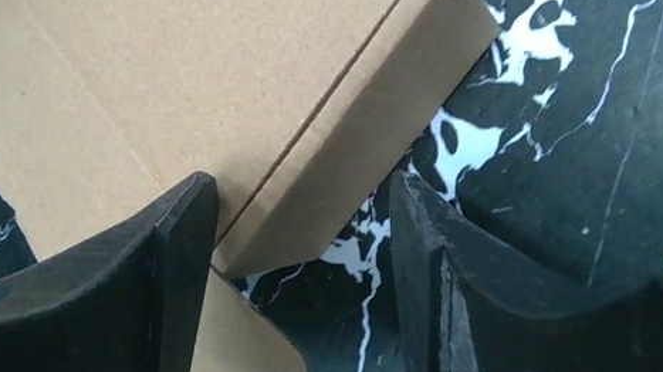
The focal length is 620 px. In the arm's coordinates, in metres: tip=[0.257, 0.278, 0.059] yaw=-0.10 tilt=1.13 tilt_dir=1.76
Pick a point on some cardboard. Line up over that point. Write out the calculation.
Cardboard: pixel (182, 14)
Going straight down, the gripper lands at: (299, 185)
Offset right in the picture ≈ -0.033 m
Offset up in the picture ≈ 0.047 m
Picture right, in the arm's axes = (cos(yaw), sin(yaw)) = (cos(-0.10), sin(-0.10)) = (0.995, -0.100)
Picture up, in the arm's axes = (-sin(yaw), cos(yaw)) = (0.100, 0.995)
Move = offset right · picture right + offset up · picture up = -0.033 · (0.995, -0.100) + 0.047 · (0.100, 0.995) = (-0.028, 0.050) m
Target = tip + move = (0.257, 0.278) + (-0.028, 0.050) = (0.229, 0.328) m
Distance to move = √((-0.028)² + 0.050²) = 0.057 m
Lined up before the move (within 0.02 m)? 0.057 ≥ 0.02, so no
